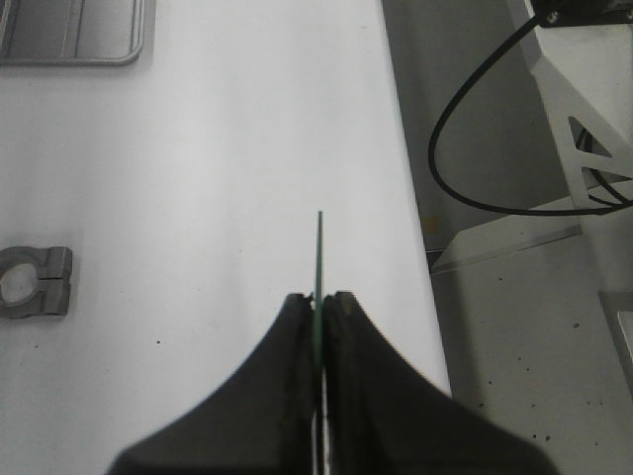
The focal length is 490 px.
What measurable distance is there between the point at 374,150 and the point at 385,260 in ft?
0.25

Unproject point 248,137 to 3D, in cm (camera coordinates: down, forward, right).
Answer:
(-5.4, 32.6, -4.6)

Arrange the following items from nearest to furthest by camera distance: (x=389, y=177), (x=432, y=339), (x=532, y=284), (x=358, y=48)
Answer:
(x=432, y=339) → (x=389, y=177) → (x=358, y=48) → (x=532, y=284)

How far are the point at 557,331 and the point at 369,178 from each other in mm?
398

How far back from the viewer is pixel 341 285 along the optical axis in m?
0.30

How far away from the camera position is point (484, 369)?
0.66 m

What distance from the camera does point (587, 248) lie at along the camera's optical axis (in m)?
0.54

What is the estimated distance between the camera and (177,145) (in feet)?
1.04

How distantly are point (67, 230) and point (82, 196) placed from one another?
2.2 centimetres

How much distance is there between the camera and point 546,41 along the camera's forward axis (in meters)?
0.39

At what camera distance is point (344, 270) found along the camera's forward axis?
300mm

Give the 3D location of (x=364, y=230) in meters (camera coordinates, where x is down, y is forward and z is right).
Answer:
(0.008, 0.311, 0.030)

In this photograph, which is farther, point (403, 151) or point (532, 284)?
point (532, 284)

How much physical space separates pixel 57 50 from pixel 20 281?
0.515ft

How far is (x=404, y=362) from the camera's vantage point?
0.08 metres

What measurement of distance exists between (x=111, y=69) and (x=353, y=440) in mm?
328

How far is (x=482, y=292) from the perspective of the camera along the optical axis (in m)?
0.69

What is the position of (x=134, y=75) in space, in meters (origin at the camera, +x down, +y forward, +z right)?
(-0.095, 0.330, -0.123)

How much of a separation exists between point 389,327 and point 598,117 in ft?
0.84

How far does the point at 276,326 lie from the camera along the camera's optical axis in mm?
97

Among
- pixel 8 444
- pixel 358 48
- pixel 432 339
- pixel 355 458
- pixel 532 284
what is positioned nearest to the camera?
pixel 355 458

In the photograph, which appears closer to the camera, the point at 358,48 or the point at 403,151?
the point at 403,151

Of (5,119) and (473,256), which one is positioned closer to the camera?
(5,119)
